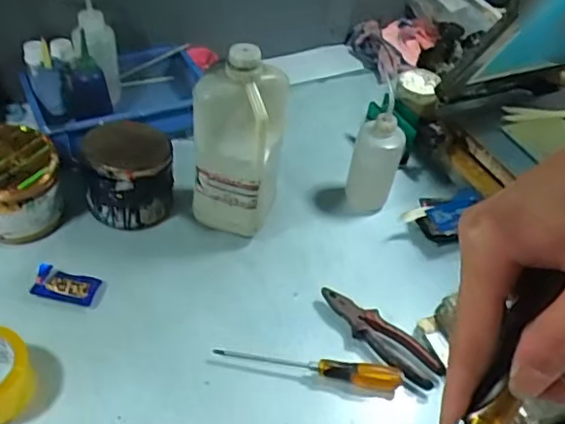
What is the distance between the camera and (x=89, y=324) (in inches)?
31.56

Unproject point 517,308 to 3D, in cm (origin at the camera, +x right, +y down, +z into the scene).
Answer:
(10.9, 4.5, 27.7)

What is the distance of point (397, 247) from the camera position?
0.964m

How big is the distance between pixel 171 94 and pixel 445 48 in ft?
1.798

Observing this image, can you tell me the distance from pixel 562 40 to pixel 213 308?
0.708 meters

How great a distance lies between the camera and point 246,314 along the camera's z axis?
83.5cm

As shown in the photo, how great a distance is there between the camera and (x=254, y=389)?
76.5cm

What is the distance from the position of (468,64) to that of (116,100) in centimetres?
67.1

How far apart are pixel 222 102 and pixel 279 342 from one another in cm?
33.1

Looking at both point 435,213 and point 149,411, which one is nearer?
point 149,411

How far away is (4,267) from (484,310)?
78.0 centimetres

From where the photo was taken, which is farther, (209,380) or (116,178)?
(116,178)

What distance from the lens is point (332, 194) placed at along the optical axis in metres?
1.041

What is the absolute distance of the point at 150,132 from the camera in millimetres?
962

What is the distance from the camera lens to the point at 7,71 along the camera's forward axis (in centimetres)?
110.8

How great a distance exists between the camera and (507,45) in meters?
0.906

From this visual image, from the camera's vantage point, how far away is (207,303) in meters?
0.831

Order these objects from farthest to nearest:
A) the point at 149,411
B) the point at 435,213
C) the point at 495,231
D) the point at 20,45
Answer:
the point at 20,45, the point at 435,213, the point at 149,411, the point at 495,231

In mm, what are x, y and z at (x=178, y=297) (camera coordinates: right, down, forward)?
(-146, 119, 833)

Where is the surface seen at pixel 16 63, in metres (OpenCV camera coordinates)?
(-0.488, -0.272, 1.098)

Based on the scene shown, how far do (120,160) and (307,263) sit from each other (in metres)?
0.313

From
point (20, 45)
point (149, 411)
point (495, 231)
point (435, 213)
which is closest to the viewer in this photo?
point (495, 231)

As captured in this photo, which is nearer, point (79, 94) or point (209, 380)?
point (209, 380)
